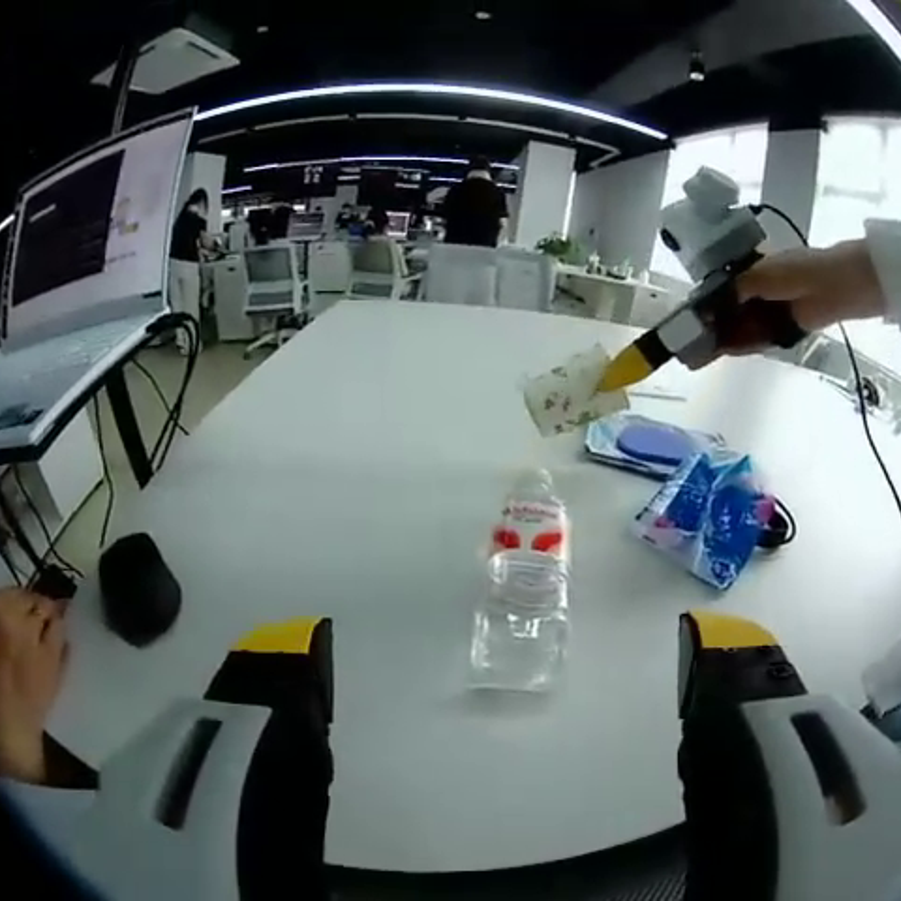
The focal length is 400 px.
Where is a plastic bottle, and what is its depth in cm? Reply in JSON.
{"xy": [520, 620], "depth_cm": 19.9}
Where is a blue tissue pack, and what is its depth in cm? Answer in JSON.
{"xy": [704, 520], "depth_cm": 28.8}
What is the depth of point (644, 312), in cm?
340.9
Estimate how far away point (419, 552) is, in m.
0.284
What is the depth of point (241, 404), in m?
0.442
